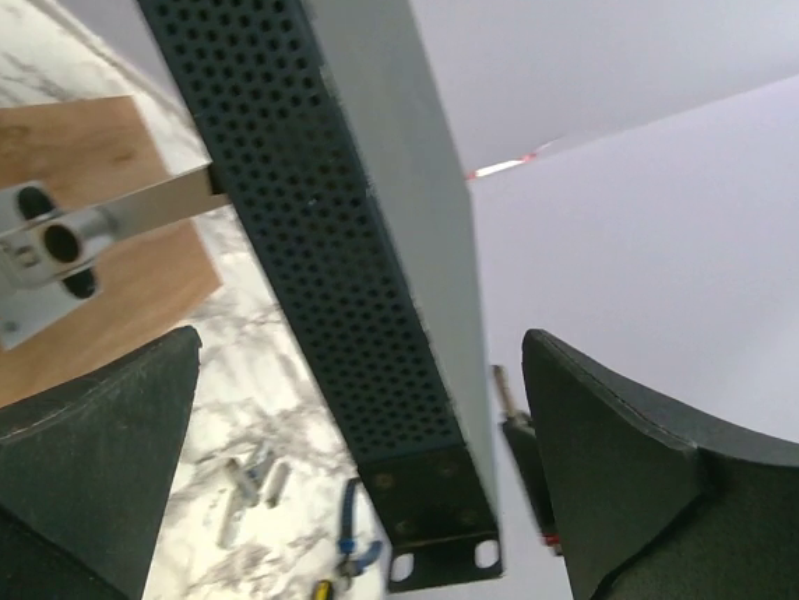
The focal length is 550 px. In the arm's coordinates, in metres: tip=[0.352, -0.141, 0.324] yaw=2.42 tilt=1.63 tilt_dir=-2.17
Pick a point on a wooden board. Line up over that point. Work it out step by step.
Wooden board: at (92, 153)
Where the gripper would land: left of the image
Error right in the image ≈ 0.023 m
Error up in the image ≈ 0.333 m
Image right, in the arm's axes = (cos(yaw), sin(yaw)) = (cos(2.42), sin(2.42)) = (-0.751, 0.661)
Image up, in the arm's axes = (-sin(yaw), cos(yaw)) = (-0.661, -0.751)
Move = error right * image right + error up * image up = 0.023 * (-0.751, 0.661) + 0.333 * (-0.661, -0.751) = (-0.237, -0.235) m
Target = tip + move = (0.352, -0.141) + (-0.237, -0.235) = (0.115, -0.376) m
Distance to move = sqrt((-0.237)^2 + (-0.235)^2) = 0.334 m
Lined up before moving (within 0.02 m)? 0.334 >= 0.02, so no
